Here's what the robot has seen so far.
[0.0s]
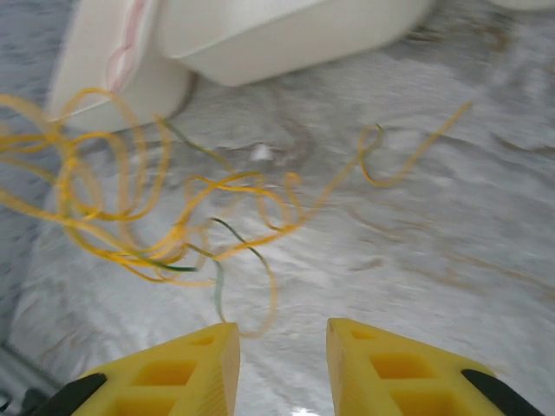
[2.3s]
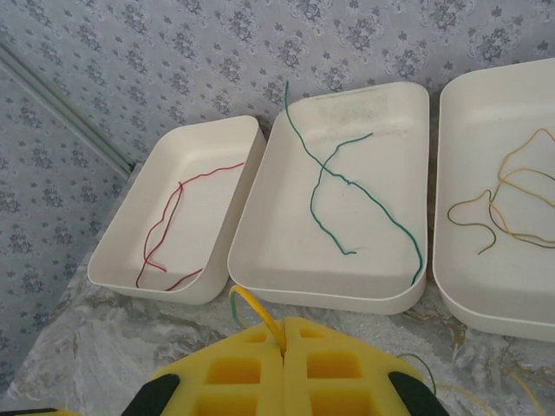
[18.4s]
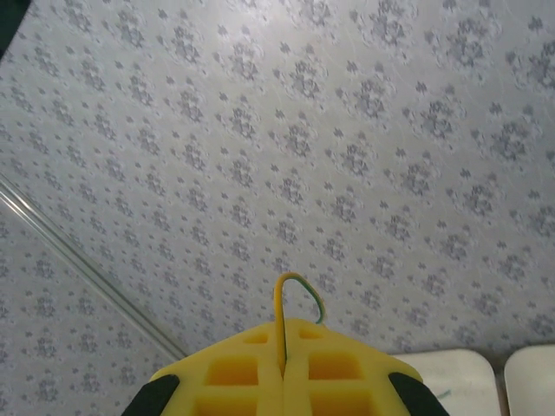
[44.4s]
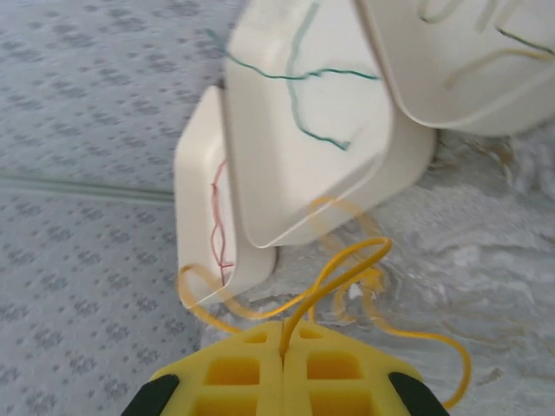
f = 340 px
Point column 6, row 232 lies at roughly 29 inches from the camera.
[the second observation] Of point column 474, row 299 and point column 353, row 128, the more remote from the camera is point column 353, row 128.
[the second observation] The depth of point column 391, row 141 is 22 inches.
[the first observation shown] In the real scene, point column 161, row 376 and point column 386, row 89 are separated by 10 inches, point to point.
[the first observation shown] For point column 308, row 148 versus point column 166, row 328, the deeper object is point column 166, row 328.
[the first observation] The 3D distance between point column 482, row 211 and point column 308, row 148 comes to 6 inches.
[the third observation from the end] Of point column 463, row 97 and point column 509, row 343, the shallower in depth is point column 509, row 343.
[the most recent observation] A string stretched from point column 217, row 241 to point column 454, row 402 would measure 20 inches.
